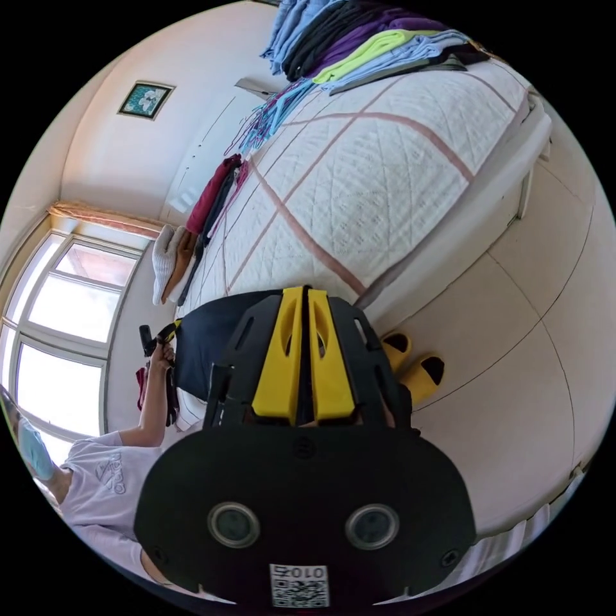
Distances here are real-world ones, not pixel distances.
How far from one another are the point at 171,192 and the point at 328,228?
2445 mm

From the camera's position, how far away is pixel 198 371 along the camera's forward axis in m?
0.40

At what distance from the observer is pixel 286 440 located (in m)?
0.05

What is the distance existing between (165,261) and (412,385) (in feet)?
3.54

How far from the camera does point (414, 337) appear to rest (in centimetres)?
59.1

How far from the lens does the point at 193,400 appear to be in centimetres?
49.4

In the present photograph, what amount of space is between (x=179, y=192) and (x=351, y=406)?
2.55 metres

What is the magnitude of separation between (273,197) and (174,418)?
1041 millimetres

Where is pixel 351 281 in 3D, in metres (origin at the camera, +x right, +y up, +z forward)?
(0.051, 0.040, 0.207)

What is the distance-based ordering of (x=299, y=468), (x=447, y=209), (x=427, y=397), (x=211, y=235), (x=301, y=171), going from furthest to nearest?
(x=211, y=235) > (x=427, y=397) > (x=301, y=171) > (x=447, y=209) > (x=299, y=468)

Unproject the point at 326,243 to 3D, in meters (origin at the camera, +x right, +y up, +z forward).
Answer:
(0.021, 0.080, 0.190)

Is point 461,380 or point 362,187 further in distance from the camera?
point 461,380

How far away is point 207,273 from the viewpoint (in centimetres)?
49.6

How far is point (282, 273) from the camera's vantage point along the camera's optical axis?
224mm

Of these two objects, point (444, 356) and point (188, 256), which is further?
point (188, 256)

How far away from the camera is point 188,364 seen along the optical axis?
0.43 metres

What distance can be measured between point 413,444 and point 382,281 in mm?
187

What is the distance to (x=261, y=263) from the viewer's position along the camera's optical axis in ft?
0.82

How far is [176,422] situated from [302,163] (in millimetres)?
1198

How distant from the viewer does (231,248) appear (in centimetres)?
35.7

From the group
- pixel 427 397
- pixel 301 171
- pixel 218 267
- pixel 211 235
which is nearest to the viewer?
pixel 301 171

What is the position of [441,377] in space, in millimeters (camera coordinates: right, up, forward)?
(437, -204, 472)

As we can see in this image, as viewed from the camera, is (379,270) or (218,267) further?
(218,267)
